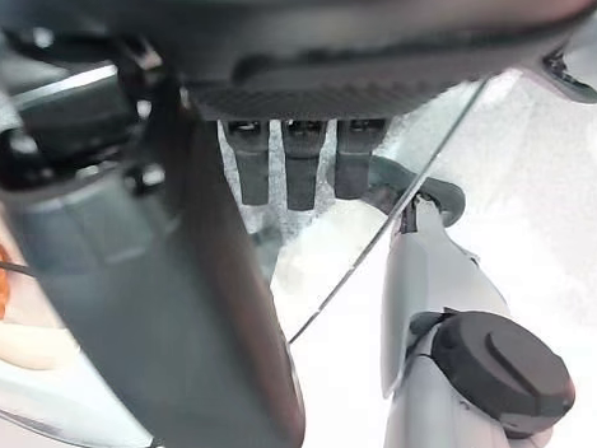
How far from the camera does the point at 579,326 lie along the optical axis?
2.270ft

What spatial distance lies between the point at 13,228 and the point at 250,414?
0.05 m

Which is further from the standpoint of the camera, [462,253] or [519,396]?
[462,253]

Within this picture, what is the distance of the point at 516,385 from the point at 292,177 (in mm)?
185

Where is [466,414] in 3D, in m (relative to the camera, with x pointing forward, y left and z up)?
(0.234, -0.098, -0.112)

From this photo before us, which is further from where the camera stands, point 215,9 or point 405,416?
point 405,416

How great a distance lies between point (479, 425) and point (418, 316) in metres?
0.09

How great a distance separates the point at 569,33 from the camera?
0.05m

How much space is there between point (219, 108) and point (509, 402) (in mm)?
245

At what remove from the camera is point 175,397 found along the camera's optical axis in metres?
0.06

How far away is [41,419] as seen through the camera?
0.36 m

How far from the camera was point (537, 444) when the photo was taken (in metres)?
0.25

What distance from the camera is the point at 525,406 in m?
0.23

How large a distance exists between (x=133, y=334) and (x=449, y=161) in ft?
2.02

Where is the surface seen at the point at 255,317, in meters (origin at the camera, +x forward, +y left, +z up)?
(0.068, 0.008, -0.017)

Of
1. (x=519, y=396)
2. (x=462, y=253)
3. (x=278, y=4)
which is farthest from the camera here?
(x=462, y=253)

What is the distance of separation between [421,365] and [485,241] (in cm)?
45.1

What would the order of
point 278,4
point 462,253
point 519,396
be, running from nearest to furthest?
point 278,4, point 519,396, point 462,253

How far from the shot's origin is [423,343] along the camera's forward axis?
282mm

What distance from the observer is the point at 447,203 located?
62.8 centimetres

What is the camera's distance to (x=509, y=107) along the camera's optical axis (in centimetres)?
56.2

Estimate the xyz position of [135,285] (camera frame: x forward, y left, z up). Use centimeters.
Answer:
(5.0, 2.2, -0.8)

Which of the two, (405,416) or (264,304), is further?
(405,416)
